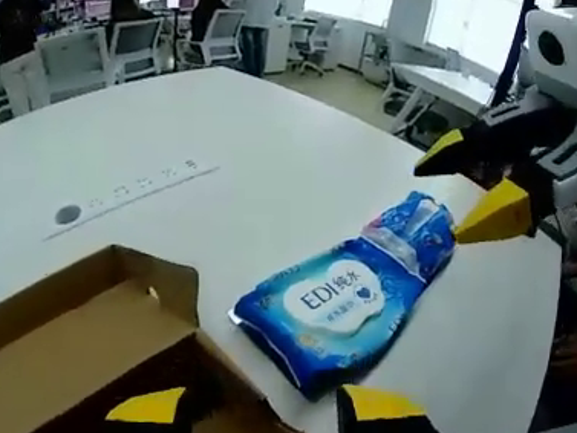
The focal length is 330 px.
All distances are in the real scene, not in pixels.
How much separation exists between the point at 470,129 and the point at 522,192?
96 millimetres

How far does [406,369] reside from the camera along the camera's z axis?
0.911 feet

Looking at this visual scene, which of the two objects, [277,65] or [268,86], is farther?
[277,65]

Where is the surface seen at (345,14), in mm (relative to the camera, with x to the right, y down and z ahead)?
(955, -3270, 4430)

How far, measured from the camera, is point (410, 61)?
4.070 meters

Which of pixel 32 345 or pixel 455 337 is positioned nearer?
pixel 32 345

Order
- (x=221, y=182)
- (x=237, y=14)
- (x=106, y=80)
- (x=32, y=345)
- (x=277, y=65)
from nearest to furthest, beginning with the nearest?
1. (x=32, y=345)
2. (x=221, y=182)
3. (x=106, y=80)
4. (x=237, y=14)
5. (x=277, y=65)

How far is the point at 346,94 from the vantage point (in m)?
3.705

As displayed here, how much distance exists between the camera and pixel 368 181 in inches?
21.55

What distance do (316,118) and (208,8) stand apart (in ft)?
8.473

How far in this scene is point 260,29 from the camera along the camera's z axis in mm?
3224

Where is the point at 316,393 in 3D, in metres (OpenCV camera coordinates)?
(0.026, 0.152, 0.248)

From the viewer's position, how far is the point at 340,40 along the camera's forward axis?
4.625 meters

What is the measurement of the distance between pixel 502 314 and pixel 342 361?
0.892 ft

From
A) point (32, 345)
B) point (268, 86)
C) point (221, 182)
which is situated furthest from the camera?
point (268, 86)

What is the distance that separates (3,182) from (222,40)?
2.811m

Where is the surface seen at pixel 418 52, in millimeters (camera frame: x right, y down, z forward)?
(1875, -2366, 3939)

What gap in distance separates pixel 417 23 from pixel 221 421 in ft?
16.754

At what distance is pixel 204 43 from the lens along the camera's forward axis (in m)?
2.560

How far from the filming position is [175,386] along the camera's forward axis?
19.1 cm

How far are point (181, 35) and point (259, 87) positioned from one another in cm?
310.4

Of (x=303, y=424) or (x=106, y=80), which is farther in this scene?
(x=106, y=80)

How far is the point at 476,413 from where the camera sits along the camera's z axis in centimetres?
24.0
